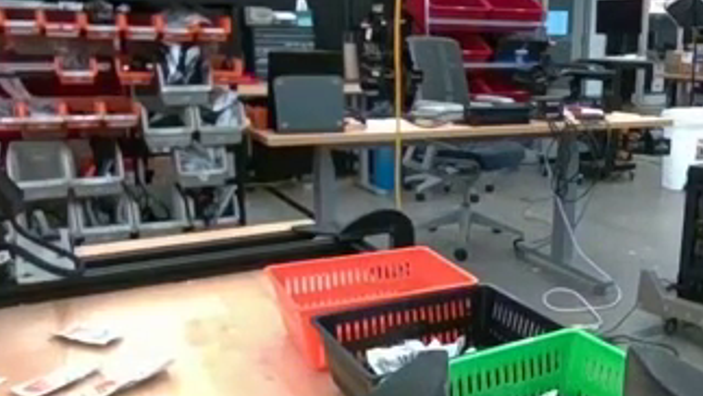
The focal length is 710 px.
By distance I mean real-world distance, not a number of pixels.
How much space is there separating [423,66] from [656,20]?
246.6 cm

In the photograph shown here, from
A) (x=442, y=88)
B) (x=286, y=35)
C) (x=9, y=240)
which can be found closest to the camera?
(x=9, y=240)

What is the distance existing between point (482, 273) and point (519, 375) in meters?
2.511

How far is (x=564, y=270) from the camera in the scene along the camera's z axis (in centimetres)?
279.8

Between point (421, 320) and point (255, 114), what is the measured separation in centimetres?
200.2

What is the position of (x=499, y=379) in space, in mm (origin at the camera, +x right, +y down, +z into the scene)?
(94, 116, 436)

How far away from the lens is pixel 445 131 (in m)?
2.323

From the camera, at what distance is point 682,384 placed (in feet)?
0.266

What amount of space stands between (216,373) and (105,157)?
1833 mm

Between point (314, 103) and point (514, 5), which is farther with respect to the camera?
point (514, 5)

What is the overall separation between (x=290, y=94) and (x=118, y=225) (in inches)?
25.50

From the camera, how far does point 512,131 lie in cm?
242.4

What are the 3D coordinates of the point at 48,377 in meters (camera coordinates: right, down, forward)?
(-0.221, 0.134, 0.553)

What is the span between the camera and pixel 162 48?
2.165m

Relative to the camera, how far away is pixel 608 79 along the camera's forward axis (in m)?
3.929

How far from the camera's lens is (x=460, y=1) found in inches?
165.87

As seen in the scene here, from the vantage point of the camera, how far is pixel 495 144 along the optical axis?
3.125 m

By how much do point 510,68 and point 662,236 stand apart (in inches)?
49.35

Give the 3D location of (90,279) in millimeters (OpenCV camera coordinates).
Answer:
(-251, 82, 733)

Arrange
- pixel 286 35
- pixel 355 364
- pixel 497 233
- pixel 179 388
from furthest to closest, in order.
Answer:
pixel 286 35, pixel 497 233, pixel 179 388, pixel 355 364

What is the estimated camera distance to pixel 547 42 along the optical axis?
4.156 metres

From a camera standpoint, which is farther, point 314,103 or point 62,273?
point 314,103

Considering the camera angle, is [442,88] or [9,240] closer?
[9,240]
